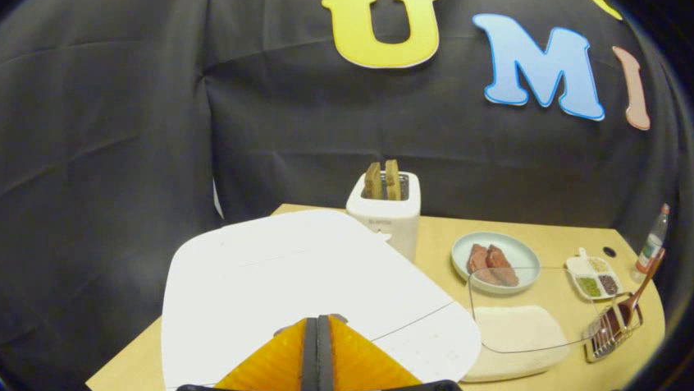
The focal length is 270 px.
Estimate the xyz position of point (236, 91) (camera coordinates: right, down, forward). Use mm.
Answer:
(-358, -403, 761)

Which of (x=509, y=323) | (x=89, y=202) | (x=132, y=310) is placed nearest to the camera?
(x=509, y=323)

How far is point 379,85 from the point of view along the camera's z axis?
64.8 centimetres

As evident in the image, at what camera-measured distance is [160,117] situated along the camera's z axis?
662 millimetres

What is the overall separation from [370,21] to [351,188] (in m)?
0.578

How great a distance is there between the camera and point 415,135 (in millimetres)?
683

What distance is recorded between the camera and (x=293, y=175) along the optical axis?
0.838 m

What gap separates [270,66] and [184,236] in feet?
2.404

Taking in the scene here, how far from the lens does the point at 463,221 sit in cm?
73.8

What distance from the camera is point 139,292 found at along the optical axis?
633 mm

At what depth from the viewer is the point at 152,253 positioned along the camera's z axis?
68.9 cm

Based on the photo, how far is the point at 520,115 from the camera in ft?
1.856

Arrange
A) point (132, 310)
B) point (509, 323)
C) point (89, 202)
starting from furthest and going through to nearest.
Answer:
1. point (132, 310)
2. point (89, 202)
3. point (509, 323)

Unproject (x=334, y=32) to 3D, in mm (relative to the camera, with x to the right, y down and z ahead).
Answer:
(-19, -533, 619)

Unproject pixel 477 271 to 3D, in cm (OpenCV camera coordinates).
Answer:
(26.9, 16.8, 46.2)

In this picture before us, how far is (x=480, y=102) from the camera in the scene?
59.1 cm

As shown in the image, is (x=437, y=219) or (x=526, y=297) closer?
(x=526, y=297)

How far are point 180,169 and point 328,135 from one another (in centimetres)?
52.6

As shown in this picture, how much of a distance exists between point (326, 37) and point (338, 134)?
337 millimetres

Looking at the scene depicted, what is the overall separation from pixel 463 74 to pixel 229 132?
774 mm

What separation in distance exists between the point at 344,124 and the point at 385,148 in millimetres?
139

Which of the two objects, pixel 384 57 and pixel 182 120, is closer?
pixel 384 57

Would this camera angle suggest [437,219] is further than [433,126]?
Yes
